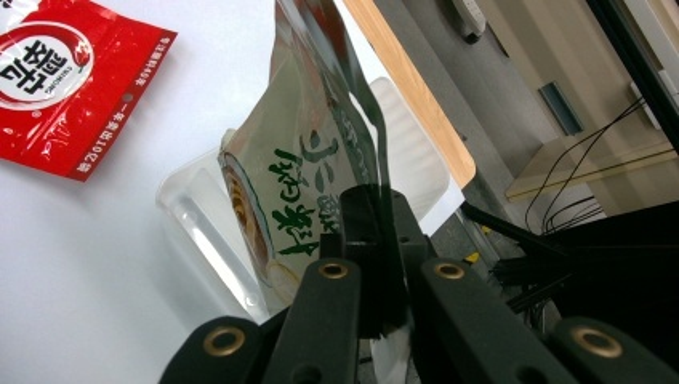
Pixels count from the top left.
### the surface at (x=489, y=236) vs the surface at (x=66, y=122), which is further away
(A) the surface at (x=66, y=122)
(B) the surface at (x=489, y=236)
(B) the surface at (x=489, y=236)

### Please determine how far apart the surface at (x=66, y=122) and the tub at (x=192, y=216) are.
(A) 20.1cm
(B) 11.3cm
(B) 11.3cm

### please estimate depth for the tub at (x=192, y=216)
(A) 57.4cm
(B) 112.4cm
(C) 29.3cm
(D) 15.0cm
(C) 29.3cm

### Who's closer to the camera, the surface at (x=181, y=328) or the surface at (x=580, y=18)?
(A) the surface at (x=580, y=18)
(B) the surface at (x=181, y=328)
(B) the surface at (x=181, y=328)

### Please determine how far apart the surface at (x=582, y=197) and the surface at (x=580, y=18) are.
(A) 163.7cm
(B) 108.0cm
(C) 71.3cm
(C) 71.3cm

